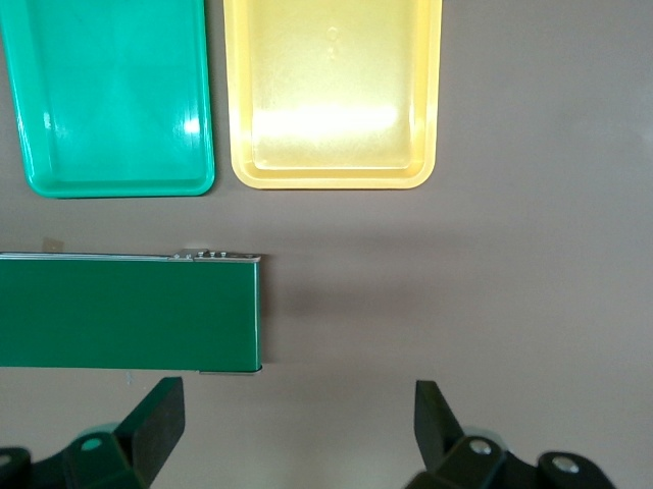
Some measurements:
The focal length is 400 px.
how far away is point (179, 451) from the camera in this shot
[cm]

approximately 62.5 centimeters

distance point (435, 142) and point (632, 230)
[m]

approximately 0.314 meters

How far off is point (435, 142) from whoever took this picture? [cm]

approximately 50.8 centimeters

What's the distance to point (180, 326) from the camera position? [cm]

approximately 51.1 centimeters

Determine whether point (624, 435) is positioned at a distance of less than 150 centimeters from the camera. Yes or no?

yes

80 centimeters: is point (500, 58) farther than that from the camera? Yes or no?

no

